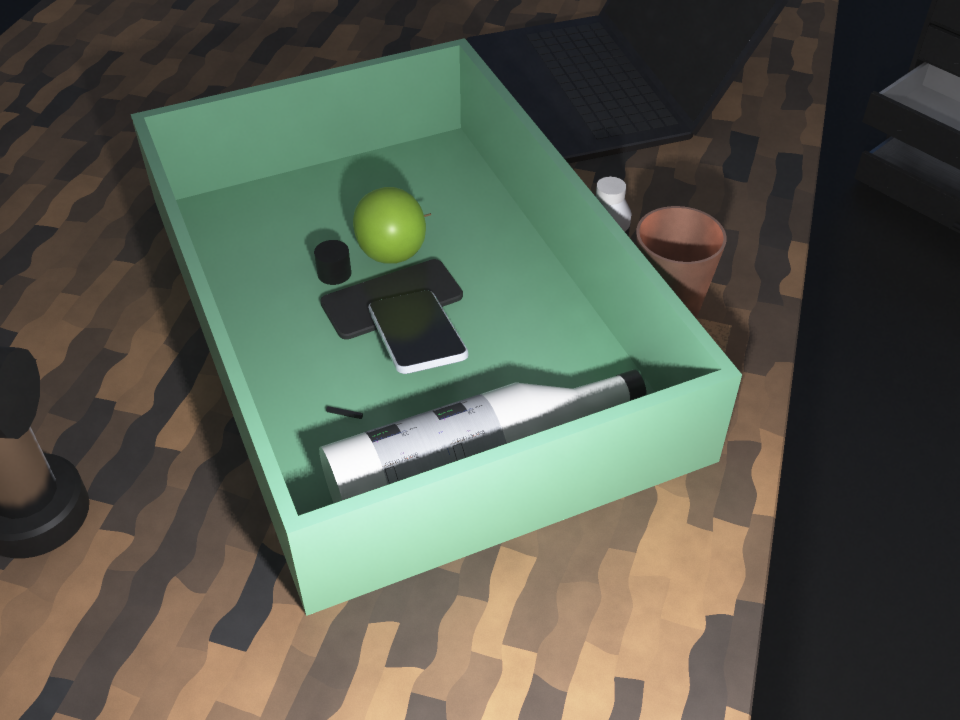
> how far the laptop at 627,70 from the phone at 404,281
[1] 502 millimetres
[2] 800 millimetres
[1]
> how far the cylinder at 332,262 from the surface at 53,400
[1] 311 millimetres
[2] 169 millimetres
[1]
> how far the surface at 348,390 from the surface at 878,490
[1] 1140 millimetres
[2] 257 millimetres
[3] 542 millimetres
[1]
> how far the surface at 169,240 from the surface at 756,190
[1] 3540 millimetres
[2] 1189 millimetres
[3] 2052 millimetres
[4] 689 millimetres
[4]
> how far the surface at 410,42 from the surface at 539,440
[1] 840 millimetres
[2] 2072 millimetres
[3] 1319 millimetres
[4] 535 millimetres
[1]
